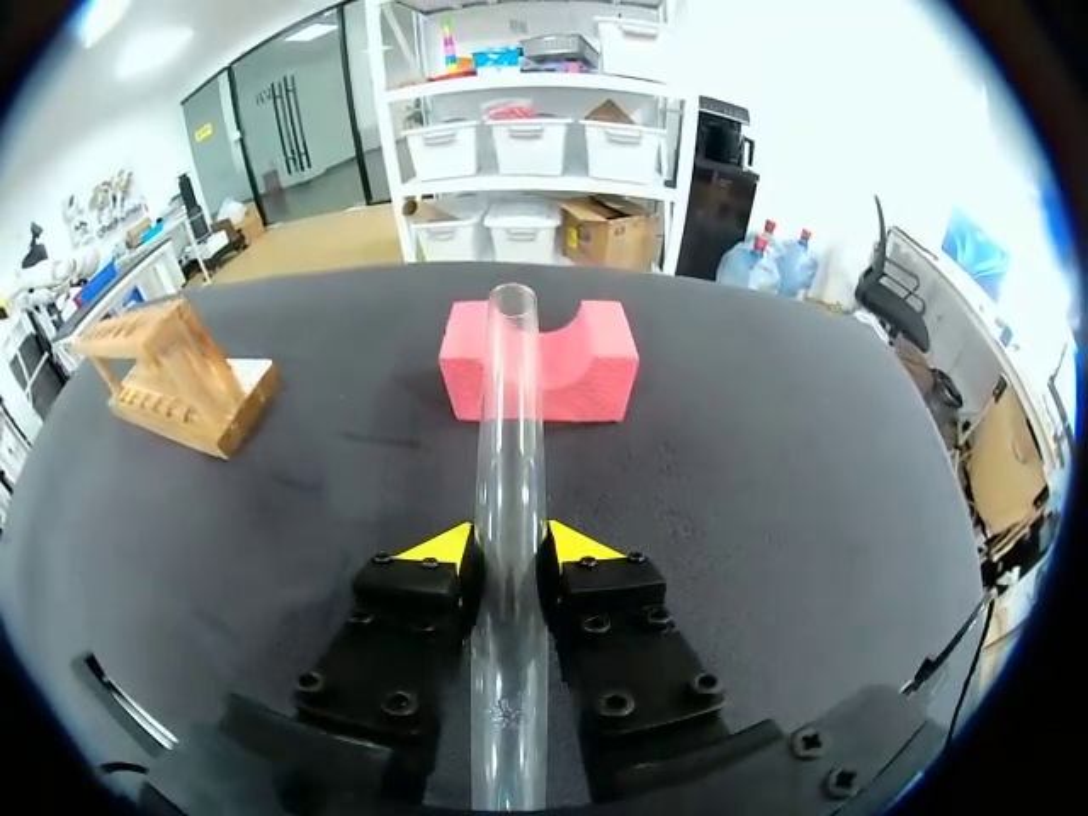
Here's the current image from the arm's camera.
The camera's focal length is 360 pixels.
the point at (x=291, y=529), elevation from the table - 0 centimetres
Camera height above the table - 14 centimetres
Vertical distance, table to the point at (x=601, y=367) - 4 centimetres
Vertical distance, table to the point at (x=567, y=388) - 2 centimetres
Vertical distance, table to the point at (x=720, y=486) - 0 centimetres
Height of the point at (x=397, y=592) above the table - 6 centimetres
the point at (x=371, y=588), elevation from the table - 6 centimetres
